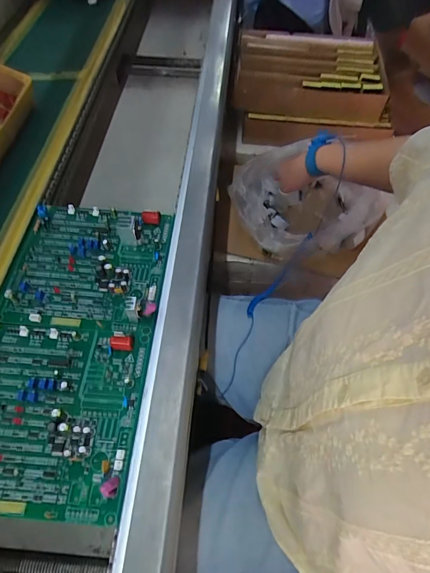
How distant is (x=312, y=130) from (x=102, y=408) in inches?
32.41

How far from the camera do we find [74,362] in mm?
388

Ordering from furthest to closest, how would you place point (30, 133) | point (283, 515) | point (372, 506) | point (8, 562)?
point (30, 133) → point (283, 515) → point (8, 562) → point (372, 506)

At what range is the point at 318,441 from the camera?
1.015 feet

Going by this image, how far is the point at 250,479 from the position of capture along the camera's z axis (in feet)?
1.539

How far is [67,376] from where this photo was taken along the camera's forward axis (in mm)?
380

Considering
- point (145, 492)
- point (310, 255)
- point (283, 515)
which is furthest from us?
point (310, 255)

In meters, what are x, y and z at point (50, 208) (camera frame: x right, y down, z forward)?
(-0.224, -0.106, 0.494)

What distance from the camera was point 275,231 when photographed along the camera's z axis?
686 millimetres

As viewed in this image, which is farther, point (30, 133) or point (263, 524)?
point (30, 133)

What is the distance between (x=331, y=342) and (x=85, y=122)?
0.566 metres

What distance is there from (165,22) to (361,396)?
45.25 inches

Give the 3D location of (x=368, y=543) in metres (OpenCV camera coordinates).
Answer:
(0.100, 0.168, 0.237)

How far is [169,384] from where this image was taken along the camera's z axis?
36.8cm

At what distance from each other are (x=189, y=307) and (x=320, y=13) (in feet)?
4.190

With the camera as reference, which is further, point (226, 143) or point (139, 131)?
point (226, 143)

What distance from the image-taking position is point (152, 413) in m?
0.349

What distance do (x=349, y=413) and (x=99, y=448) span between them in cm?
23.2

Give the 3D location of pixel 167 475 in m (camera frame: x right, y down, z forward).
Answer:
(-0.043, 0.171, 0.329)

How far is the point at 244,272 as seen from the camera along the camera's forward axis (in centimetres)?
77.1

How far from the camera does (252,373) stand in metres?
0.540

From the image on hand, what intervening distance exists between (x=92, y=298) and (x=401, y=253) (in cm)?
32.8
